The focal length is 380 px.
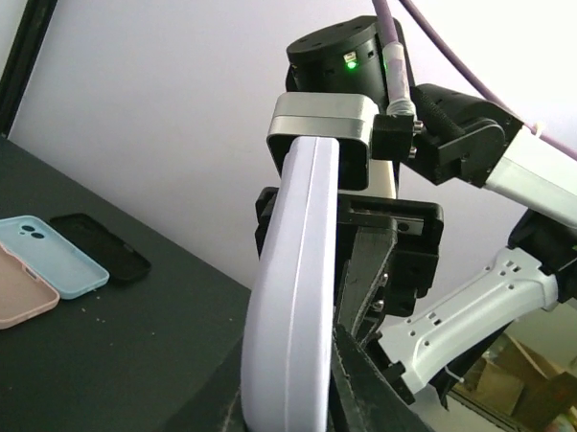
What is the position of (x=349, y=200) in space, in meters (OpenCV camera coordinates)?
(0.033, -0.008, 0.205)

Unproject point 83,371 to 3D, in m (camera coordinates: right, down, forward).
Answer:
(-0.207, 0.157, 0.379)

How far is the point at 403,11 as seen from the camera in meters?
0.61

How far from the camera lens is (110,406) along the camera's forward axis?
0.36 m

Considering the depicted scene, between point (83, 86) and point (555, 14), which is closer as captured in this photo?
point (555, 14)

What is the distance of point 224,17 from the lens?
2.137 feet

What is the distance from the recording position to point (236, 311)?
612mm

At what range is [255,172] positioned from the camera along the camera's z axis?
0.71 metres

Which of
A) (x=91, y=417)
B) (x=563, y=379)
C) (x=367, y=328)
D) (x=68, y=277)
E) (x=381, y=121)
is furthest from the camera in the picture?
(x=563, y=379)

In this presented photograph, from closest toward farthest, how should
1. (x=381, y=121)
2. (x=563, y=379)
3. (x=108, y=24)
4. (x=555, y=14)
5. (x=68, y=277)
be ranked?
(x=381, y=121), (x=68, y=277), (x=555, y=14), (x=108, y=24), (x=563, y=379)

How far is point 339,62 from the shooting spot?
219 millimetres

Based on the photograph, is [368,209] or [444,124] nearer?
[368,209]

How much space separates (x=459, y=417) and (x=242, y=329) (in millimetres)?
459

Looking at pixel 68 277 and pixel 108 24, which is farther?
pixel 108 24

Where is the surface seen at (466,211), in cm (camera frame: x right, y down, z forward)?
(31.8, -0.9, 66.8)

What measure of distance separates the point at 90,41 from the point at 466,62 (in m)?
0.67

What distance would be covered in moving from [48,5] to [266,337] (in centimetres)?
84.7

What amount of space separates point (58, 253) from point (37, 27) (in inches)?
18.00

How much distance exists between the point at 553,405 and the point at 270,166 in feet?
9.46

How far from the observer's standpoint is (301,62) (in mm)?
224

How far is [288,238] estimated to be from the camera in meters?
0.07

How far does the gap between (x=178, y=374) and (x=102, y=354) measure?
0.09m

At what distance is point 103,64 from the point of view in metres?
0.70
